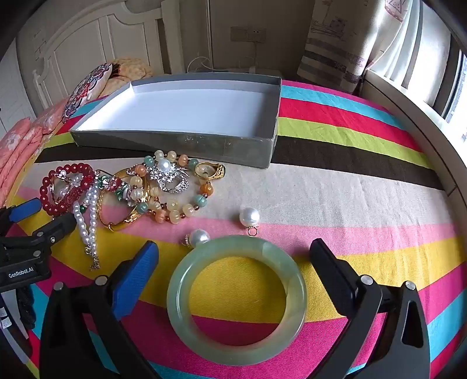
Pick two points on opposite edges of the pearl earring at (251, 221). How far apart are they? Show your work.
Actual size ≈ 1.2 cm
Endpoints: (240, 221), (259, 221)
Size in the image = 259 − 240 = 19 px
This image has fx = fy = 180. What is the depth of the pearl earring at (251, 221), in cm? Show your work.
Depth = focal length × actual size ÷ size in the image = 180 × 1.2 ÷ 19 = 11.4 cm
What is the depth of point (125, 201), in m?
0.14
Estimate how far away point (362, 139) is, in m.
0.19
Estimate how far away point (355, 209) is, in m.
0.13
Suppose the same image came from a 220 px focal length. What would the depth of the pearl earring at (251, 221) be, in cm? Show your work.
Depth = focal length × actual size ÷ size in the image = 220 × 1.2 ÷ 19 = 13.9 cm
